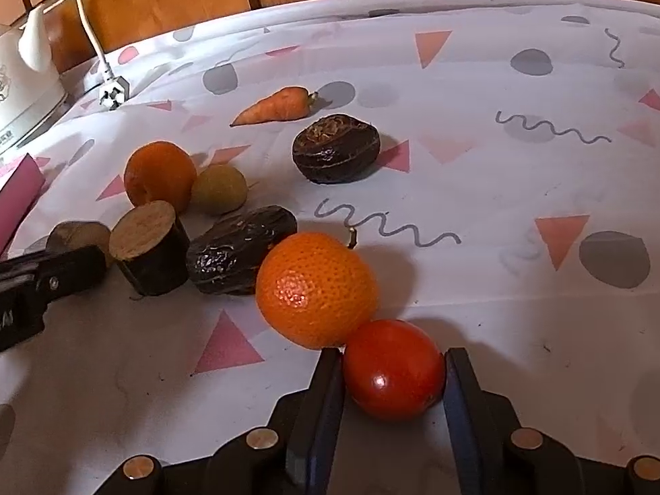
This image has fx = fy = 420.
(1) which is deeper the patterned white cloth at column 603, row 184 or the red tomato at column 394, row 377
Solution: patterned white cloth
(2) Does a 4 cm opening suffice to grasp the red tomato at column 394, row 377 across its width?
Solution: Yes
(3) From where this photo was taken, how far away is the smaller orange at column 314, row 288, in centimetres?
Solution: 11.7
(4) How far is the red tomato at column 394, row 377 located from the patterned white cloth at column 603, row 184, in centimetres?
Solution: 13.9
